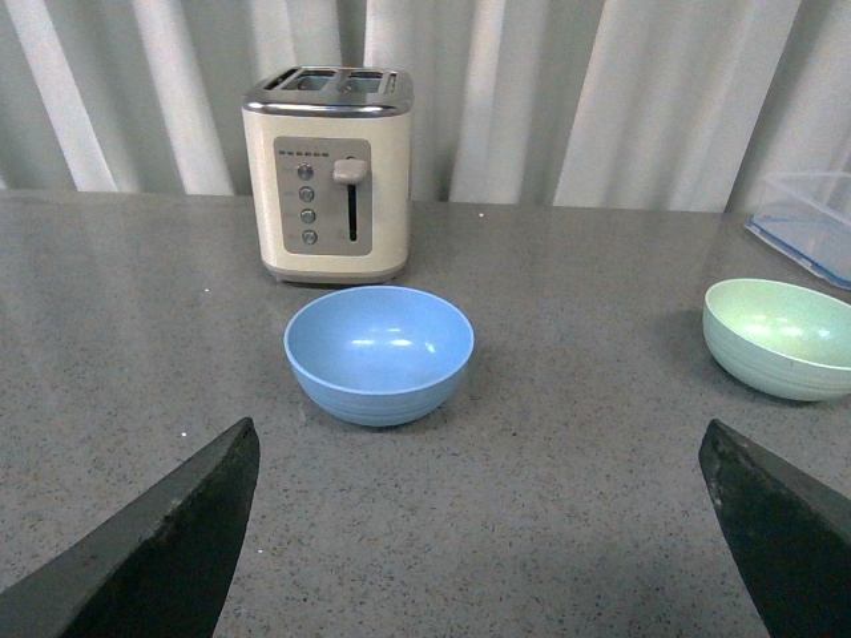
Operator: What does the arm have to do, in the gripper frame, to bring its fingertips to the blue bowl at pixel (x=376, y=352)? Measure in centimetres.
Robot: left by 4.8 cm; down by 16.6 cm; forward by 28.8 cm
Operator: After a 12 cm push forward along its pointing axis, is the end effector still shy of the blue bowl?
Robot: yes
